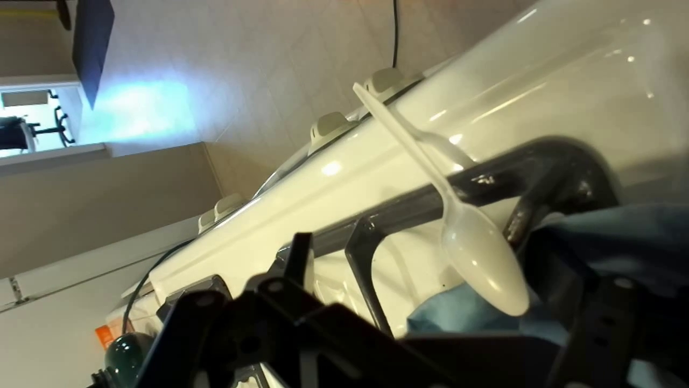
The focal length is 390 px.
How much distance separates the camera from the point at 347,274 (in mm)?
322

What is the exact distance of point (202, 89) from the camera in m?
2.644

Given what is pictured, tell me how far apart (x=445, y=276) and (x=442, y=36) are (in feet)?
3.847

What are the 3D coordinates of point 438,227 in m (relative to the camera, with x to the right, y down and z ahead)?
(0.055, 0.019, 0.240)

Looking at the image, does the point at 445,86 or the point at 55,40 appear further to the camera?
the point at 55,40

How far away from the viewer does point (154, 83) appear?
10.652ft

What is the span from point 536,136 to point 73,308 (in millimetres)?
1571

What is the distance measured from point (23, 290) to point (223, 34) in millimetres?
1636

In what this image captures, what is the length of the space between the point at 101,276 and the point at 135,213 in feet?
3.787

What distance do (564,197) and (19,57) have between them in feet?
20.232

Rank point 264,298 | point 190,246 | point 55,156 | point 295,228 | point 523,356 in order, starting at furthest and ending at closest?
point 55,156, point 190,246, point 295,228, point 264,298, point 523,356

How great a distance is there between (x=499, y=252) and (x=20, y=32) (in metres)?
6.307

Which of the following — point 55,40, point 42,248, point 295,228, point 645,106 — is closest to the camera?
point 645,106

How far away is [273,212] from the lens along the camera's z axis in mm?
337

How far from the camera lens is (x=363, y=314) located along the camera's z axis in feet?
1.075

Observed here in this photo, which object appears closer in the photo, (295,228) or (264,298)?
(264,298)

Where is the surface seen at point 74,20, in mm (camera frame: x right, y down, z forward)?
(-3113, -2007, 4511)

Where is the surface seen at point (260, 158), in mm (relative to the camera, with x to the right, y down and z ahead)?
(-505, -224, 2303)

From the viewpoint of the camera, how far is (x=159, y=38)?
2948 millimetres

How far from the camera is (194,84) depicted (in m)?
2.723

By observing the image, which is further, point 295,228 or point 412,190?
point 295,228

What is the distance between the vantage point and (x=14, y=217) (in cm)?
206.8

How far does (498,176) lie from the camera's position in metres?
0.178
